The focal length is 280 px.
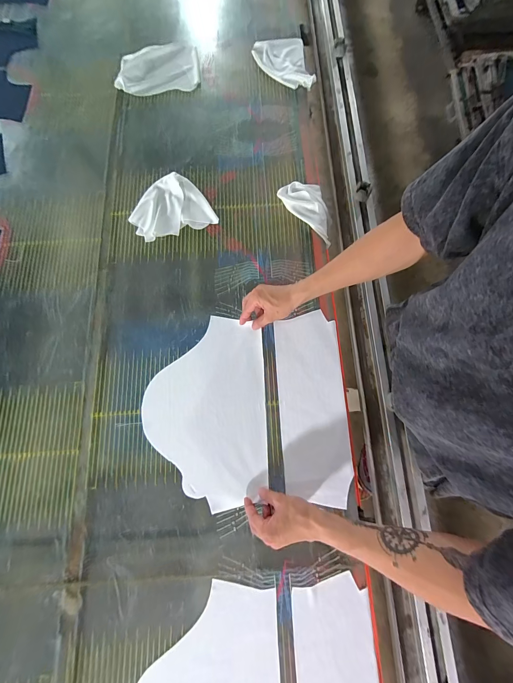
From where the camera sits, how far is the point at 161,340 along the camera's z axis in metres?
0.647

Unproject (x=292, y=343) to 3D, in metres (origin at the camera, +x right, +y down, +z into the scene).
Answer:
(0.083, 0.004, 0.628)

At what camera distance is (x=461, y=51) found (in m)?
1.691

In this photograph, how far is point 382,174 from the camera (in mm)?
1638

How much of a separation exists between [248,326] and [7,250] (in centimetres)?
63.5

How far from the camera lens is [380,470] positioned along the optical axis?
55.9cm

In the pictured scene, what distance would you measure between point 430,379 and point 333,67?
940 millimetres

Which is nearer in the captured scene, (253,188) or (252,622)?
(252,622)

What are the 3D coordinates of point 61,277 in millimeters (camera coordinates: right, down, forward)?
(-464, -156, 709)

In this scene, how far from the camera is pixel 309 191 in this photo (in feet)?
2.314

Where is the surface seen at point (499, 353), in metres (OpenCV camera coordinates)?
(0.221, 0.011, 0.246)

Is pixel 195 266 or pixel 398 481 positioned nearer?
pixel 398 481

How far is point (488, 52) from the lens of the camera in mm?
1549

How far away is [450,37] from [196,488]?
2911 millimetres

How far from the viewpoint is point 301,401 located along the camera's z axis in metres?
0.602

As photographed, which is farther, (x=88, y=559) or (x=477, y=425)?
(x=88, y=559)

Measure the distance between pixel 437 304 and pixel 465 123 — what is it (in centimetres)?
207.5

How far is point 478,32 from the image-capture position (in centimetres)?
163.1

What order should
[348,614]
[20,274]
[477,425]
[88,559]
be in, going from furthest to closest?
[20,274] > [88,559] > [348,614] > [477,425]

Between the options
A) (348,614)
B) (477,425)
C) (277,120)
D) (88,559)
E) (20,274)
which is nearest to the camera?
(477,425)

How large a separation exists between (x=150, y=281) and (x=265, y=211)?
0.334 metres

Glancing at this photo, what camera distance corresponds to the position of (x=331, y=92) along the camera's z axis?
31.51 inches

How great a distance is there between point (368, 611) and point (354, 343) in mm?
487
